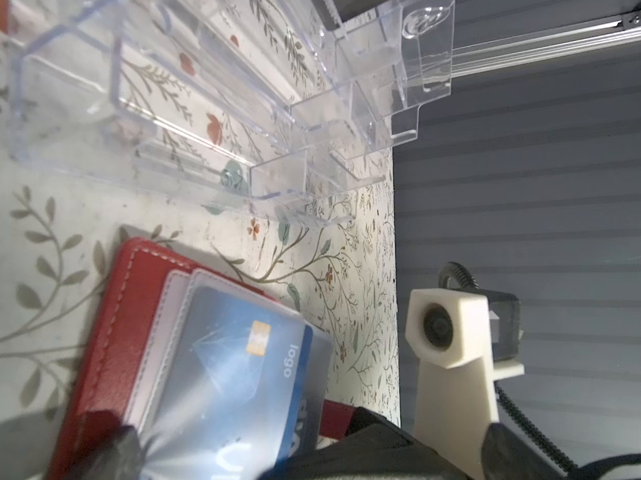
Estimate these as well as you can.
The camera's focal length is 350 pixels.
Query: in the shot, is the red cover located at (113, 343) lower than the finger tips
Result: no
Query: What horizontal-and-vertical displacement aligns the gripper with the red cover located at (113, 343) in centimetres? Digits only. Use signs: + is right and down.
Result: [-5.0, -2.6]
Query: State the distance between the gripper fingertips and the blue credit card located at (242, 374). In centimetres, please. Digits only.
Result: 3.6
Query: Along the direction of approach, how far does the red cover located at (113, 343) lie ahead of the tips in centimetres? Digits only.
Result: 0.7
